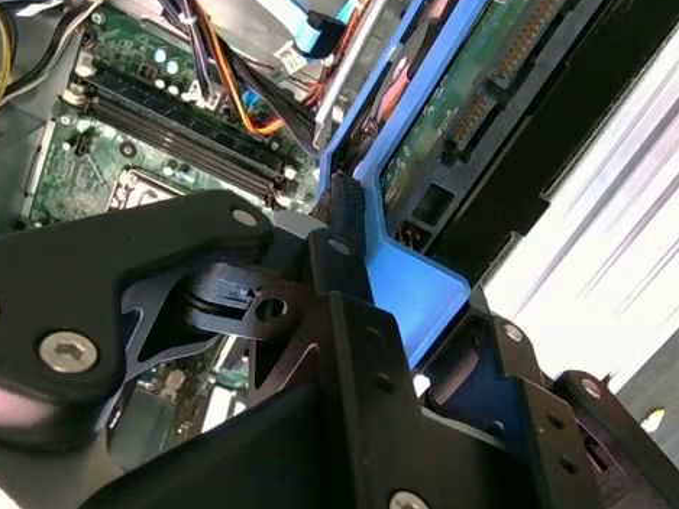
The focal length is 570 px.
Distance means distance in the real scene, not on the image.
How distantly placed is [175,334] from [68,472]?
0.133ft

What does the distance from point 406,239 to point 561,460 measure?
0.070 metres

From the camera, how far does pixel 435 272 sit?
0.125m

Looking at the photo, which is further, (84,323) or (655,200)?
(655,200)

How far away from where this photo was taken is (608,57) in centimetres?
11.9

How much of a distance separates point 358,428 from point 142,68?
1.164 ft

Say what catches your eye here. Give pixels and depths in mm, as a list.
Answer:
- blue carrier [401, 281]: 126 mm

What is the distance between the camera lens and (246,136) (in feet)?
1.289

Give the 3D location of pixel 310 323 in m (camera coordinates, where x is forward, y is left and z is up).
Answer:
(0.097, 0.005, -0.012)

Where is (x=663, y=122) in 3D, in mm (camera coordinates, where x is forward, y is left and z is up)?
(408, -234, 95)

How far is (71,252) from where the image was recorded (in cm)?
8.1

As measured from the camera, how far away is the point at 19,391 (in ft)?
0.199

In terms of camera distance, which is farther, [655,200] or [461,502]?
[655,200]

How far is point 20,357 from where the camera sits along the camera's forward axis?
63mm

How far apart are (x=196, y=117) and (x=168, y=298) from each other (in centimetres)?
30.9

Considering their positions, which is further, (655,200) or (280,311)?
(655,200)

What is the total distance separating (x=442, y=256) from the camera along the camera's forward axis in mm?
141

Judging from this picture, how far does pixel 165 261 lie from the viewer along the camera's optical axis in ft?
0.292
